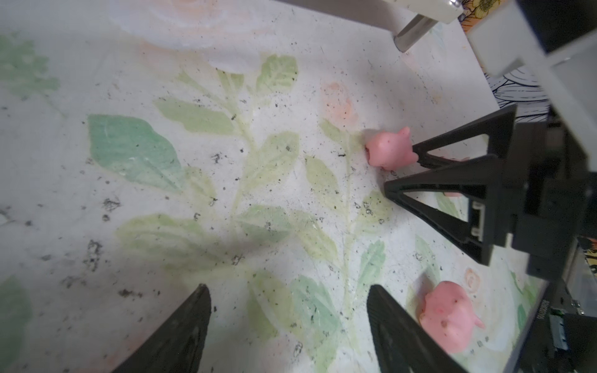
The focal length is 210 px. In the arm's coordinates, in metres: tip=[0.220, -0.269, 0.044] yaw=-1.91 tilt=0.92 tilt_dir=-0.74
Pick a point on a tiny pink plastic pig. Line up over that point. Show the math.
Tiny pink plastic pig: pixel (448, 319)
Spot straight below the gripper: (262, 292)
Offset right in the image ≈ 0.138 m
Offset up in the image ≈ -0.022 m
Image right, in the arm's axes = (cos(yaw), sin(yaw)) = (cos(-1.91), sin(-1.91)) = (-0.333, -0.943)
Image up, in the arm's axes = (-sin(yaw), cos(yaw)) = (0.943, -0.333)
Move = offset right × image right + offset up × image up = 0.138 × (-0.333, -0.943) + (-0.022) × (0.943, -0.333) = (-0.067, -0.123) m
Target = tip + move = (0.220, -0.269) + (-0.067, -0.123) = (0.153, -0.392) m
Length of the move = √((-0.067)² + (-0.123)²) = 0.140 m
Lined up before the move (within 0.02 m)? 0.140 ≥ 0.02, so no
